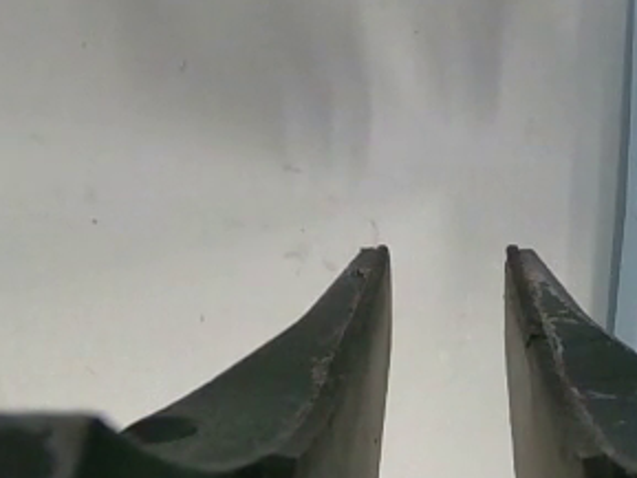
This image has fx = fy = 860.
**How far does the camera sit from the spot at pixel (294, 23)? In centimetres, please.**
14.6 cm

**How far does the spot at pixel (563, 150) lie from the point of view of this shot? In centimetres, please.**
16.4 cm

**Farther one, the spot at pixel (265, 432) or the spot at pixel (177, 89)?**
the spot at pixel (177, 89)

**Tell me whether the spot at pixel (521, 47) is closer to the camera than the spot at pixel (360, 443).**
no

